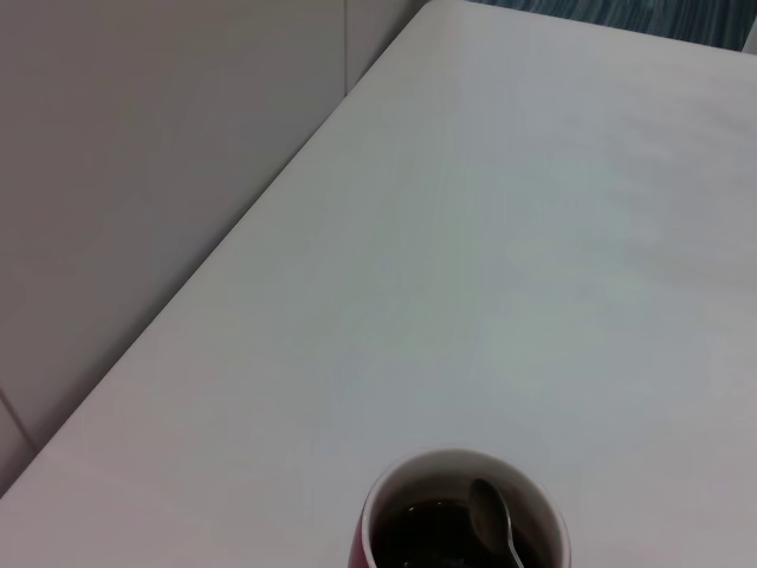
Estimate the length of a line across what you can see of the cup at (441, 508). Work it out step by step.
Physical span ≈ 7.5 cm
Edge pixels: (363, 508), (551, 508)
Span in pixels = 551 - 363 = 188 px
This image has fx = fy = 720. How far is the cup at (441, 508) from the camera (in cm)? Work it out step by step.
Distance from the camera = focal length · physical span / span in pixels = 720 · 7.5 / 188 = 28.7 cm
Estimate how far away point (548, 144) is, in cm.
59.2
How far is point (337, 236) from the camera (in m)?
0.52
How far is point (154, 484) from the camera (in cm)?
38.4
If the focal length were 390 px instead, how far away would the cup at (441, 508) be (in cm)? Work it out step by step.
Distance from the camera = focal length · physical span / span in pixels = 390 · 7.5 / 188 = 15.6 cm
